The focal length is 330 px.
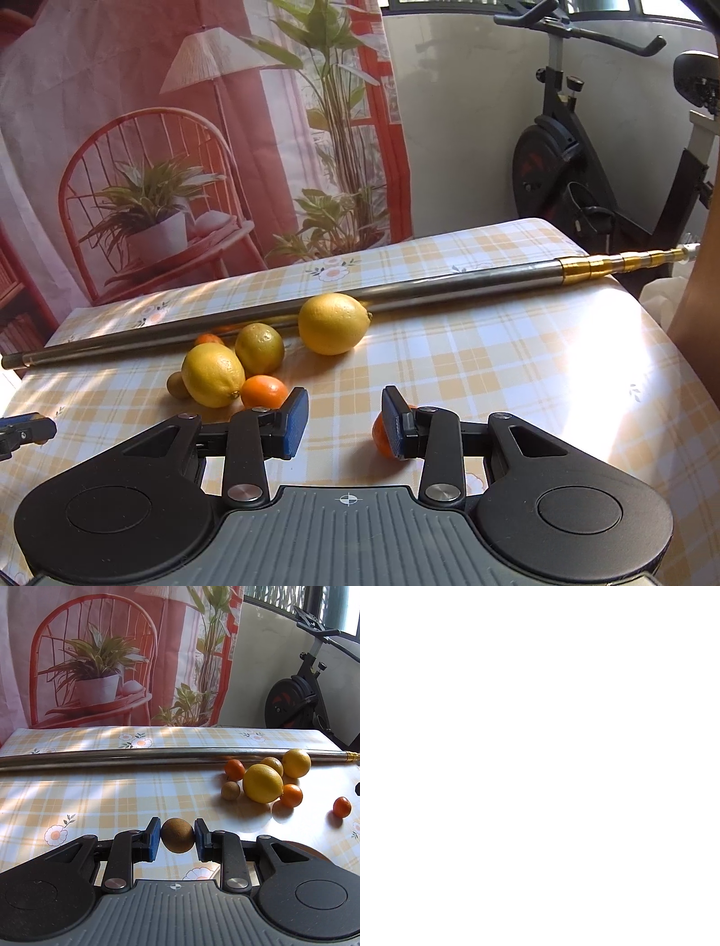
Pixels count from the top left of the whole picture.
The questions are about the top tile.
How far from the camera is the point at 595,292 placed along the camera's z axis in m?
0.297

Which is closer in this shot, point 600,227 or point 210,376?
point 210,376

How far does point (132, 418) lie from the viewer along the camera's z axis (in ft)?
0.953

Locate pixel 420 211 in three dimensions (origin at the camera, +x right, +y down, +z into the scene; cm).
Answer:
(31.4, -43.5, 134.3)

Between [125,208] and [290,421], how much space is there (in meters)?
0.692

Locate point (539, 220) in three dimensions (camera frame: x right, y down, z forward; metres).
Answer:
(0.302, -0.146, 0.448)

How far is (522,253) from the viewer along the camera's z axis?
0.383 meters

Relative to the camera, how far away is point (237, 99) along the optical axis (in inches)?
23.34

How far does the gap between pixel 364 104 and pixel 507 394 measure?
813mm

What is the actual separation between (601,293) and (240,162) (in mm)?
722

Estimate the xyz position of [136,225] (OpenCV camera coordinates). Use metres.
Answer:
(-0.445, -0.189, 0.599)

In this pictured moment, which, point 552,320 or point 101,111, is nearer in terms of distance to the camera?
point 552,320

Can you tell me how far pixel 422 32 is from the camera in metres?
0.912

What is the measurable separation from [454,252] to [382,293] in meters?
0.148

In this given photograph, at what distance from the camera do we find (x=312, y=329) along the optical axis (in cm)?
29.0

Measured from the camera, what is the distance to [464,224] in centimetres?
138.1

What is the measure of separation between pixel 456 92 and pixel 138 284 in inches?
49.81

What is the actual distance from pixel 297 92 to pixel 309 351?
2.148 ft

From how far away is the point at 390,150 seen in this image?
86.4cm

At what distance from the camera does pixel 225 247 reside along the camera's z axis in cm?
74.4

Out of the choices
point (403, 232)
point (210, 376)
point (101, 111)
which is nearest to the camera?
point (210, 376)

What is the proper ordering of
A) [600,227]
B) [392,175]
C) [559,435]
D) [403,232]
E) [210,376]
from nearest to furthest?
[559,435] < [210,376] < [600,227] < [392,175] < [403,232]

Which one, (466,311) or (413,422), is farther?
(466,311)
